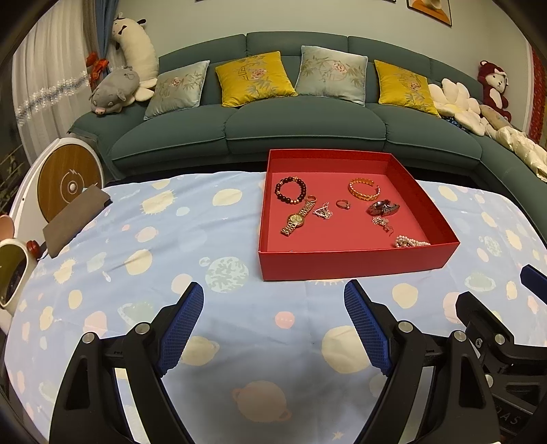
- Is the spot at (439, 150) less than 120 centimeters out from the lens? Answer yes or no.
- yes
- Which is nearer in depth, the spot at (397, 175) or the spot at (310, 141)?
- the spot at (397, 175)
- I need to know which is nearer the camera, the spot at (344, 385) or the spot at (155, 254).
- the spot at (344, 385)
